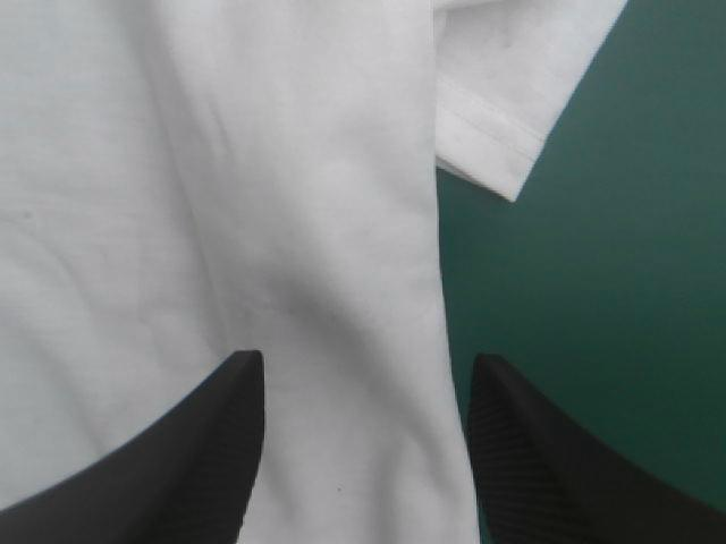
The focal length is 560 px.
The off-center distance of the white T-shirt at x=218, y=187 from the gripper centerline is 1.7 in to the left.
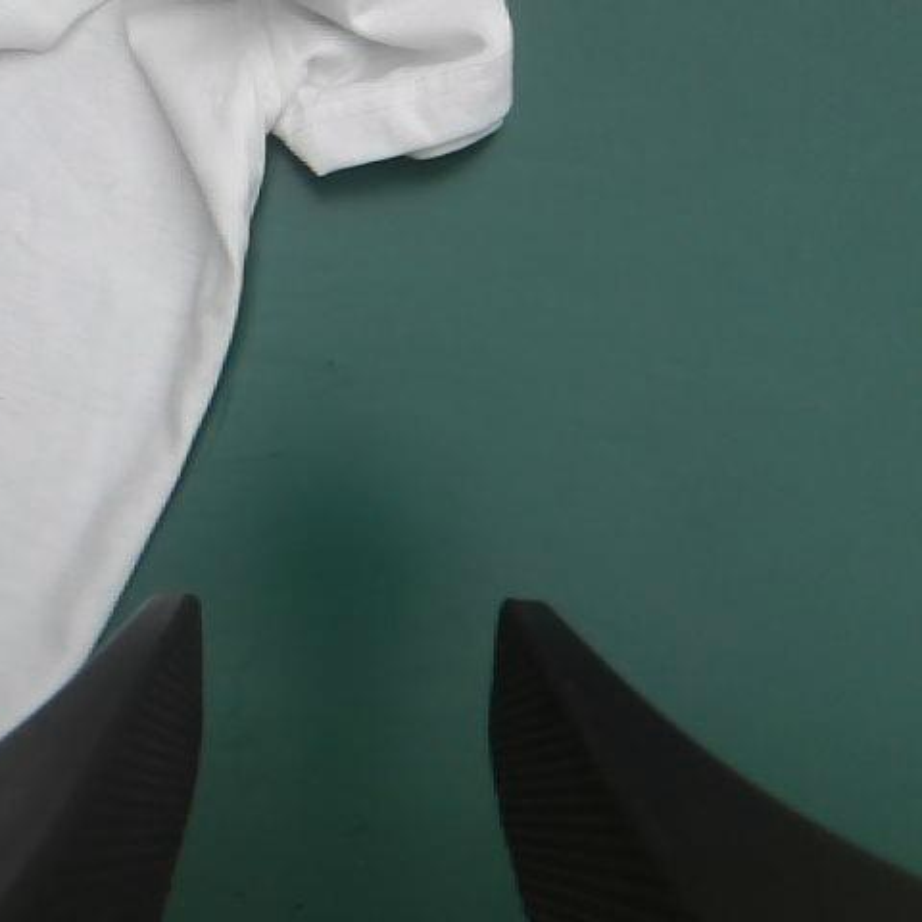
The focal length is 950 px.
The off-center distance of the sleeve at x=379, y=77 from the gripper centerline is 0.5 in to the right.
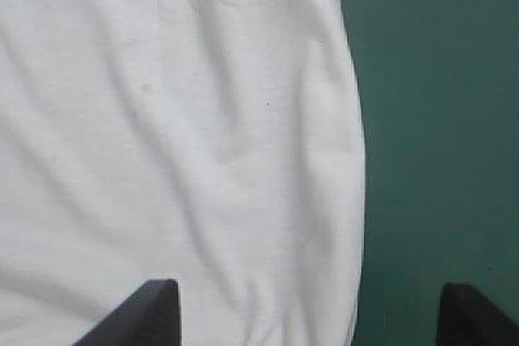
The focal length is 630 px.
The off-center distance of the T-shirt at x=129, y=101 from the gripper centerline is 3.5 in to the left.
